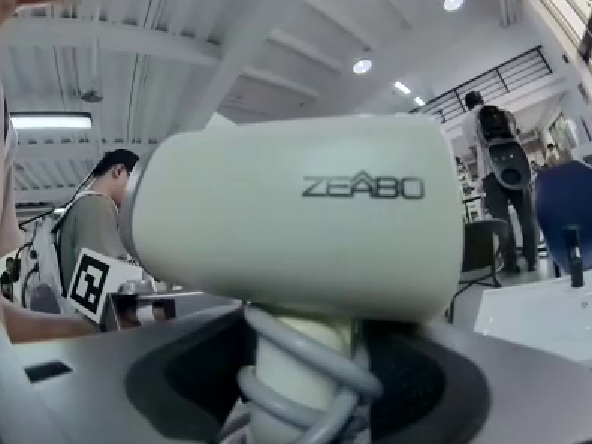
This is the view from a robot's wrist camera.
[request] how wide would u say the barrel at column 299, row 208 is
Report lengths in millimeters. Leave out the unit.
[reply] 68
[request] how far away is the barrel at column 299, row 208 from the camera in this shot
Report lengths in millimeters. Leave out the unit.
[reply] 63
